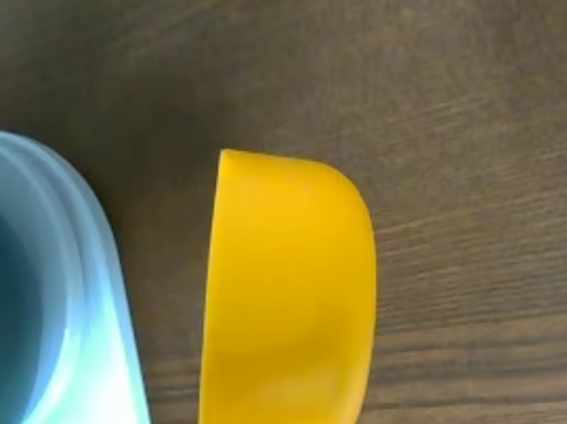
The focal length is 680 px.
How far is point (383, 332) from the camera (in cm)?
25.5
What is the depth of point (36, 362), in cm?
26.7
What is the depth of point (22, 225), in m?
0.274
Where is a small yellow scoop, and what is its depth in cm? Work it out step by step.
Pixel: (288, 347)
Edges: (205, 346), (370, 356)
Size in pixels = √((370 - 205)² + (356 - 346)²) = 165 px
True size ≈ 2.8 cm
Distance from the camera = focal length × true size / size in pixels = 680 × 2.8 / 165 = 11.5 cm
